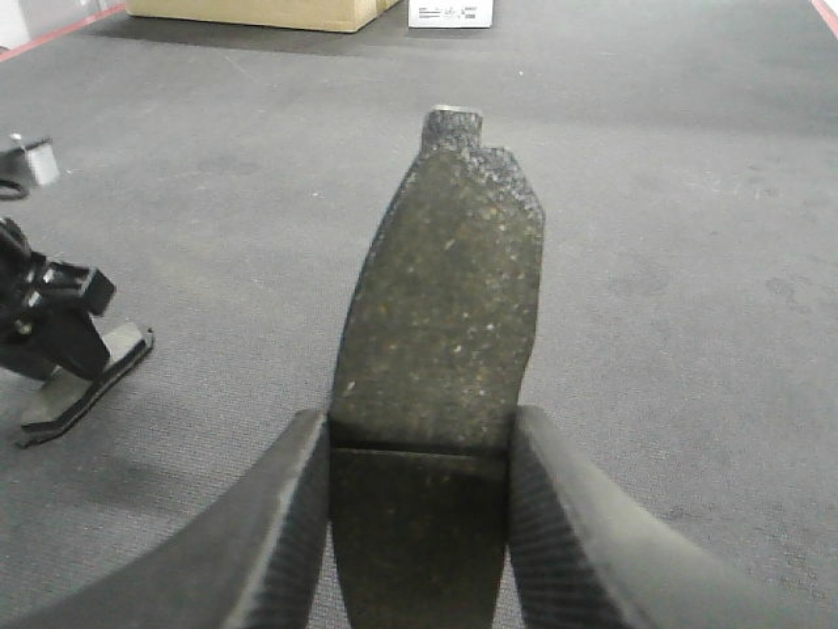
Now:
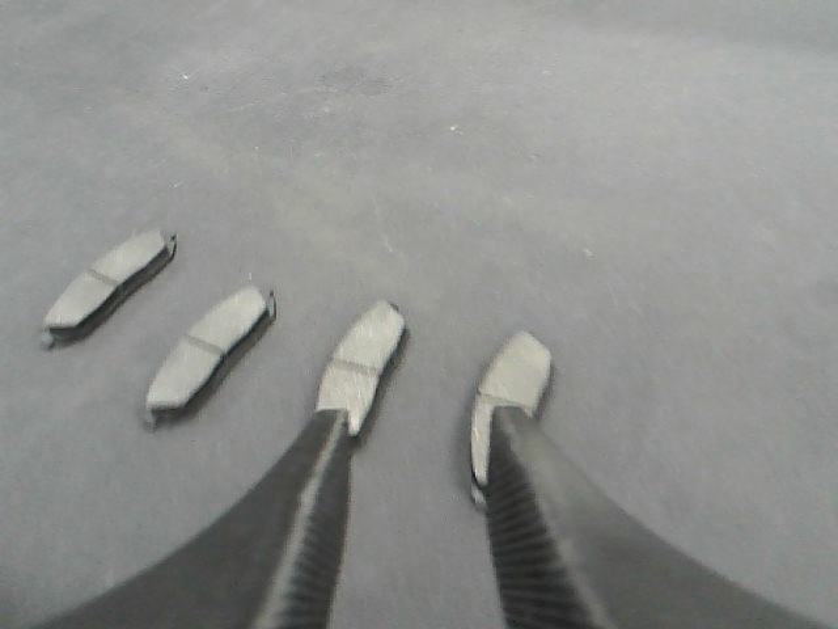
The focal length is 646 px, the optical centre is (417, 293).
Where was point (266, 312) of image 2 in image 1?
[142, 343]
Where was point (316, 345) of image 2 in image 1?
[189, 365]
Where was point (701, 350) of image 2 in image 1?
hidden
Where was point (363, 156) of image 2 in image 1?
[235, 220]
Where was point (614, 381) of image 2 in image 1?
hidden
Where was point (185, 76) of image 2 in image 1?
[69, 171]
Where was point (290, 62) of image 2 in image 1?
[168, 155]
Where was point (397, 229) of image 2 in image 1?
[265, 271]
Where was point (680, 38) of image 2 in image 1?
[502, 123]
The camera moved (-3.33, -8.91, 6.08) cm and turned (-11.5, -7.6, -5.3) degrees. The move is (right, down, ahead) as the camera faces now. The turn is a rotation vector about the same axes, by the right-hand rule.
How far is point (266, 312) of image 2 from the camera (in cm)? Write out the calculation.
In image 1: (142, 343)
Lens distortion: small
With the camera's turn undone = (142, 343) rotated by (11.5, 7.6, 5.3) degrees = (239, 193)
Disparity in y = 193 - 312 = -119 px
Pixels from centre = 193 - 293 = -100 px
Depth = (focal length * move down - pixels from centre * move ahead) / disparity = (646 * (-8.91) - (-100) * 6.08) / (-119) = (-5755.86 - (-608)) / (-119) = -5147.86 / (-119) = 43.3 cm
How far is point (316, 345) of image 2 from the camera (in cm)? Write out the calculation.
In image 1: (189, 365)
Lens distortion: small
With the camera's turn undone = (189, 365) rotated by (11.5, 7.6, 5.3) degrees = (282, 218)
Disparity in y = 218 - 345 = -127 px
Pixels from centre = 218 - 293 = -75 px
Depth = (focal length * move down - pixels from centre * move ahead) / disparity = (646 * (-8.91) - (-75) * 6.08) / (-127) = (-5755.86 - (-456)) / (-127) = -5299.86 / (-127) = 41.7 cm
